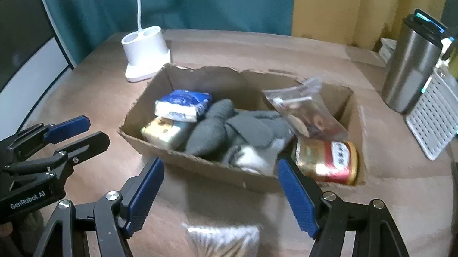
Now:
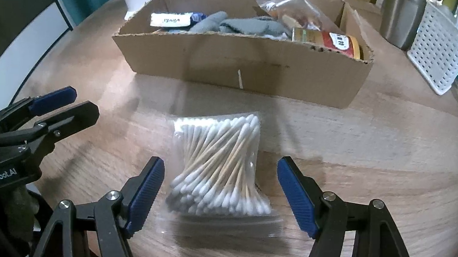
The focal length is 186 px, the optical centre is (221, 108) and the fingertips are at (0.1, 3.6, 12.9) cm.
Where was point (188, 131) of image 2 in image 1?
[201, 238]
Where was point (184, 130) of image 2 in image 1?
[197, 236]
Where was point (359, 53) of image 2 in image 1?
[355, 166]
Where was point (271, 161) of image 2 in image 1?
[268, 252]
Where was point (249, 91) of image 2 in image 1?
[252, 191]
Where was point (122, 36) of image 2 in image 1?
[128, 138]
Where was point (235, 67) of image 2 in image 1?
[240, 177]
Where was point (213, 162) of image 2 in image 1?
out of view
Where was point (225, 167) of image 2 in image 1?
out of view
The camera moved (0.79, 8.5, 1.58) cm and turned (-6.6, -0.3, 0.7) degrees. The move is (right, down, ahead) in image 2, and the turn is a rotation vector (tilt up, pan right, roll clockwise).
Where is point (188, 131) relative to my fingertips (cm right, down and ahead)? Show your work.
In image 1: (201, 238)
Lens distortion: too large to triangulate
Depth by eye ≈ 13.7 cm
Right of the camera = (x − centre x) × depth / focal length = (188 − 221) × 13.7 / 186 = -2.4 cm
Down from the camera = (y − centre y) × depth / focal length = (131 − 108) × 13.7 / 186 = 1.7 cm
From the fingertips = (right, down, depth) − fingertips = (-2.4, 1.7, 13.7) − (0.1, 3.6, 12.9) = (-2.5, -1.9, 0.8) cm
Between the fingers? maybe
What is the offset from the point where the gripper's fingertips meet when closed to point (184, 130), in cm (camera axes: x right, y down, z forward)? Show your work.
In image 1: (197, 236)
Lens distortion: too large to triangulate
Depth by eye ≈ 13.8 cm
Right of the camera = (x − centre x) × depth / focal length = (184 − 221) × 13.8 / 186 = -2.7 cm
Down from the camera = (y − centre y) × depth / focal length = (130 − 108) × 13.8 / 186 = 1.6 cm
From the fingertips = (right, down, depth) − fingertips = (-2.7, 1.6, 13.8) − (0.1, 3.6, 12.9) = (-2.8, -2.0, 0.9) cm
Between the fingers? maybe
